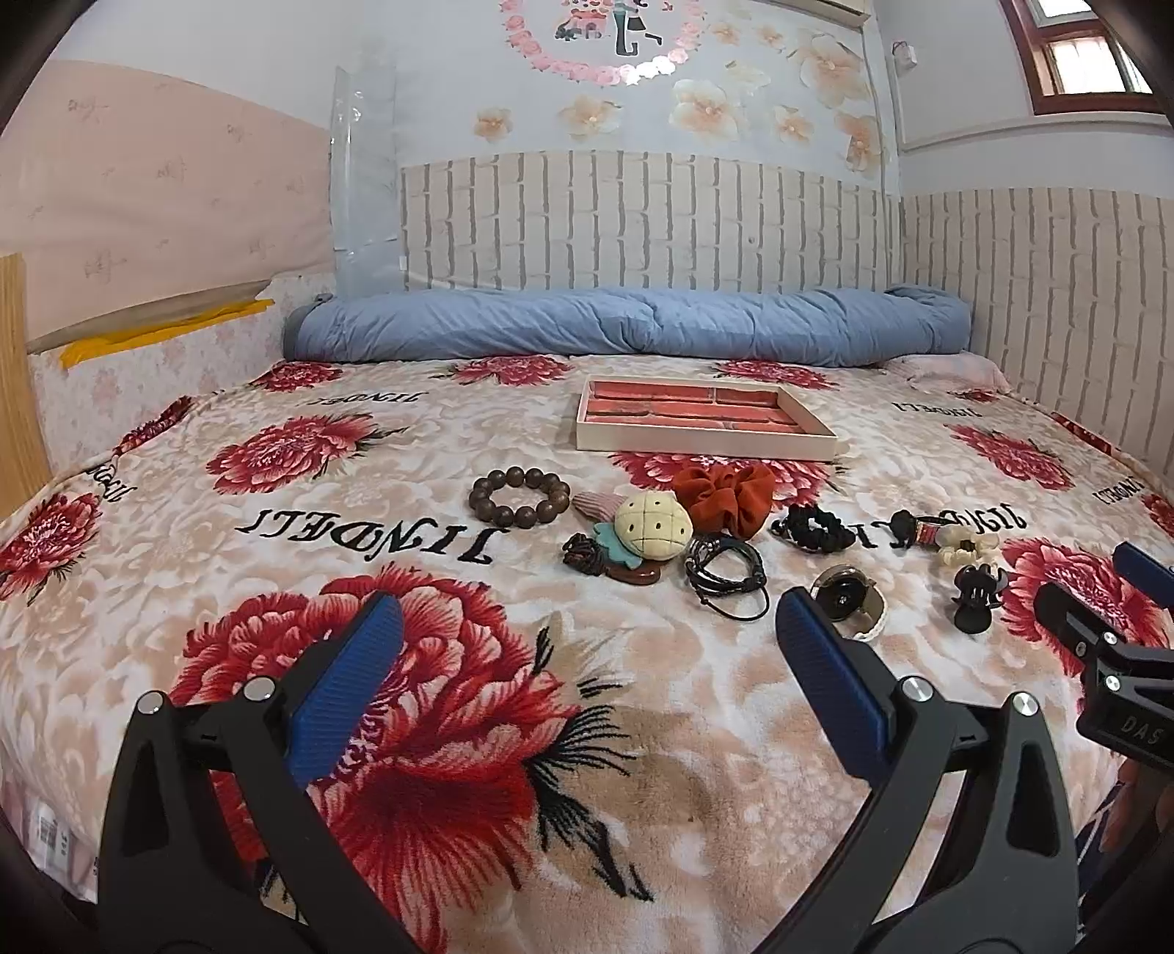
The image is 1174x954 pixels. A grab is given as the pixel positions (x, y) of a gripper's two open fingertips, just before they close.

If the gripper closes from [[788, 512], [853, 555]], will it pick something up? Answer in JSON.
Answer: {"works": true}

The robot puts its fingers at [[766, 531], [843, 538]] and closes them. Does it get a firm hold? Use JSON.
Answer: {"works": false, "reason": "finger_hits_object"}

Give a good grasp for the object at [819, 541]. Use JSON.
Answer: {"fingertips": [[779, 517], [834, 556]]}

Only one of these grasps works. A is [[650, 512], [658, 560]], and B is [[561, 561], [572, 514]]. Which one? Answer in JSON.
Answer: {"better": "A", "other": "slips"}

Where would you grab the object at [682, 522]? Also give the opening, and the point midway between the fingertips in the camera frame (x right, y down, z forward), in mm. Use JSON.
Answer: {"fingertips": [[586, 529], [700, 545]], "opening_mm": 90, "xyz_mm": [42, 53, 342]}

